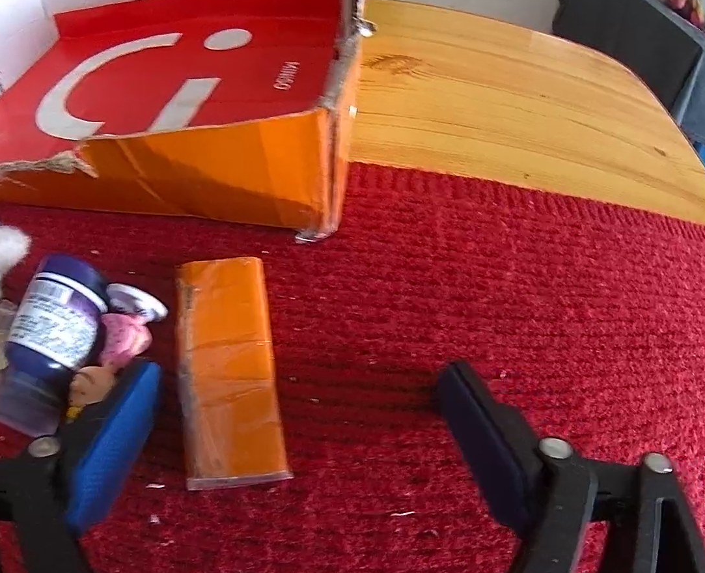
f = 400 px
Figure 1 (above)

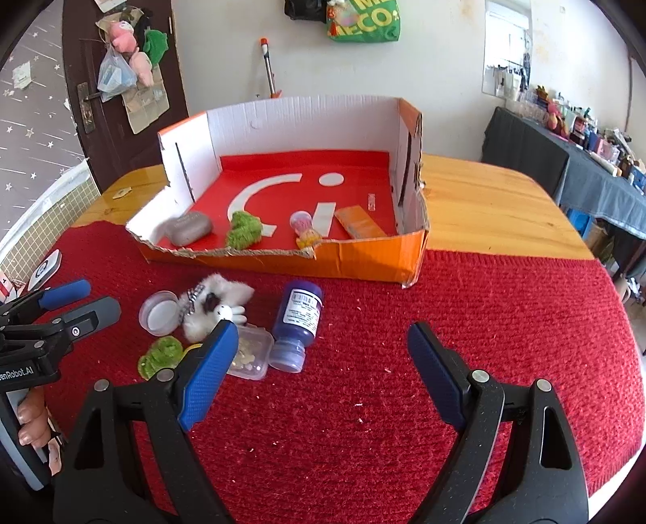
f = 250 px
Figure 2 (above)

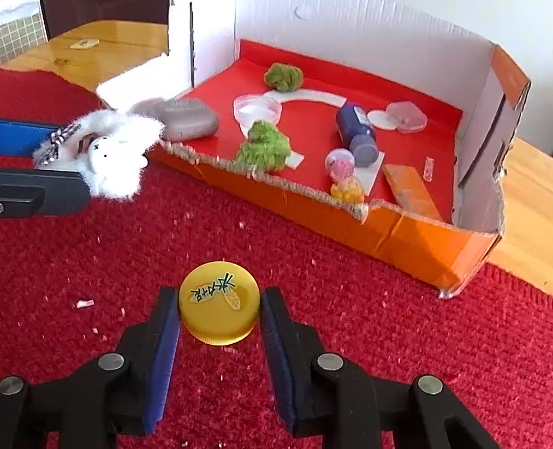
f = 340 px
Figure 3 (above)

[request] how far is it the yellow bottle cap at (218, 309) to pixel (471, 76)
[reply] About 0.328 metres
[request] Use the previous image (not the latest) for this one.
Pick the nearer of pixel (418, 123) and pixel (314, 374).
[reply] Pixel (314, 374)
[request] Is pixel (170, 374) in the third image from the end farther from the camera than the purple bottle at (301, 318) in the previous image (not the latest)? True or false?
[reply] False
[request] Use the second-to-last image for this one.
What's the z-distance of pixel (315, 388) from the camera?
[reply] About 0.141 metres
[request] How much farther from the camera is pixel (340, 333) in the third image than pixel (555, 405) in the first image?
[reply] 0.046 metres
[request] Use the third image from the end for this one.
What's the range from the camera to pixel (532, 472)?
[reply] About 0.069 metres
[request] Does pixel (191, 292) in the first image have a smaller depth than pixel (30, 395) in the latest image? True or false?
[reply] False
